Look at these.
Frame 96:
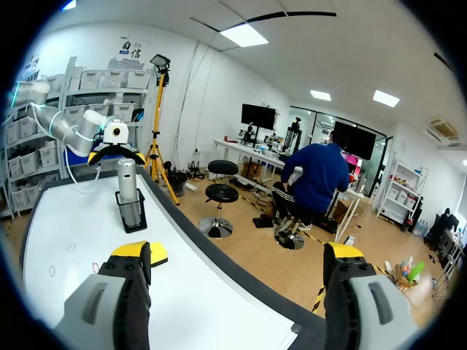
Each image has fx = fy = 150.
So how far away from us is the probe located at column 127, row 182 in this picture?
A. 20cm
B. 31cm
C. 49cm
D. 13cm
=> B.
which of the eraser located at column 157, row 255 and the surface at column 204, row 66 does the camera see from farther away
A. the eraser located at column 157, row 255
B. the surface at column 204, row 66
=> B.
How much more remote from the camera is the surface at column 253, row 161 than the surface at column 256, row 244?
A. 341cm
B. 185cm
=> B.
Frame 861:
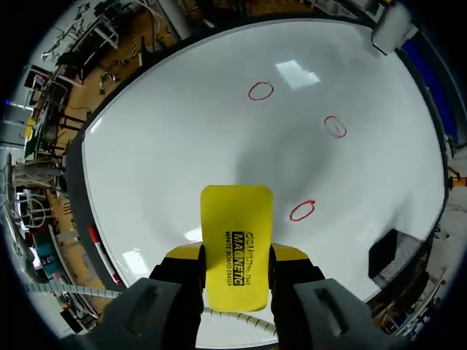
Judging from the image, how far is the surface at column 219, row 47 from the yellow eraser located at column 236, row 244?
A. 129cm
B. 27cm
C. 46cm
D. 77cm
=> B.
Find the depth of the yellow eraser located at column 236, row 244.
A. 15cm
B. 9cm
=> B.
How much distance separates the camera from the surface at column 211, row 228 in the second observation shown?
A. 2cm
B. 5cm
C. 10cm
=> C.
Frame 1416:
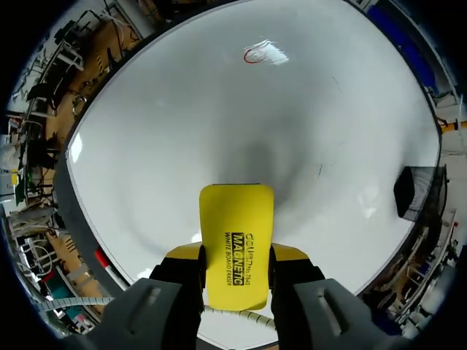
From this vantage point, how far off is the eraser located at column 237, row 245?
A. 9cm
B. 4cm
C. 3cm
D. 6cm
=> A.
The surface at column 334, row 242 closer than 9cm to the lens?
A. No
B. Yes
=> A.
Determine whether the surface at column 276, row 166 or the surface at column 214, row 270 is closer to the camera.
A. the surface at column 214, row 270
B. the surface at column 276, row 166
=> A.
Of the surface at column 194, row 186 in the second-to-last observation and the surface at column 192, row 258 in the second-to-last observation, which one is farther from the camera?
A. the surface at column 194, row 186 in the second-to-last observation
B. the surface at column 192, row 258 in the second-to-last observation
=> A.
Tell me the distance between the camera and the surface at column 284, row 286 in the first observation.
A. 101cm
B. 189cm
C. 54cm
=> A.
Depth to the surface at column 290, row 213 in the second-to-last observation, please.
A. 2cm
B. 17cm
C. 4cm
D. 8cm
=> B.
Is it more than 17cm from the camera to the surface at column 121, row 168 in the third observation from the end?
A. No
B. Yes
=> B.
